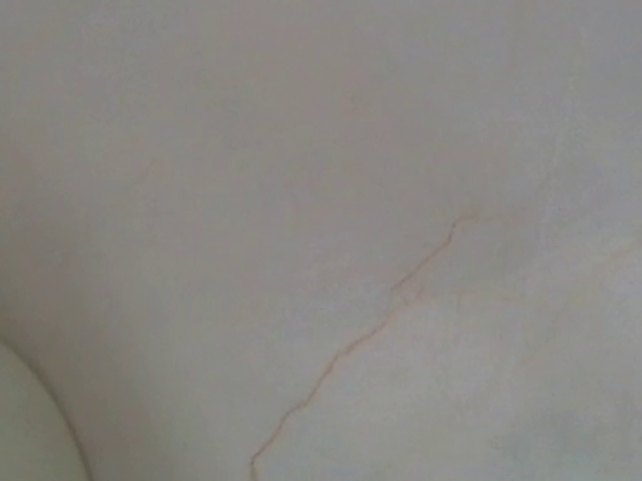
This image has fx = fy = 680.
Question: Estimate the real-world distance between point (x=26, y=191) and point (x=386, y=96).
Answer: About 14.7 cm.

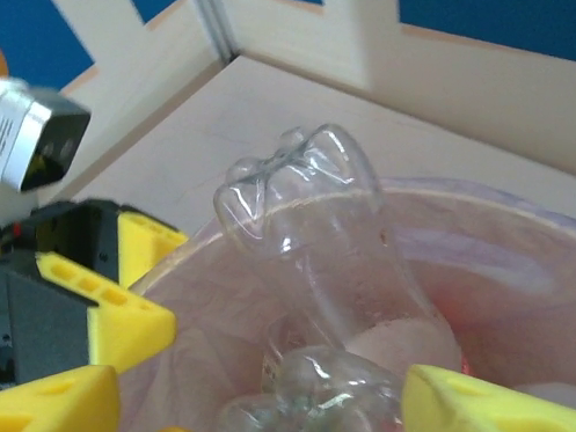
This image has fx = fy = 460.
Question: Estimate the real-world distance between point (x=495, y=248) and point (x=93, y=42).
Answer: About 71.2 cm.

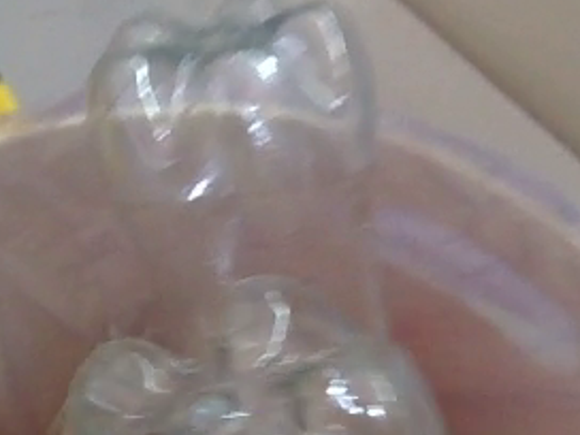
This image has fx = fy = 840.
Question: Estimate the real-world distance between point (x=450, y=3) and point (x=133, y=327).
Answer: About 47.0 cm.

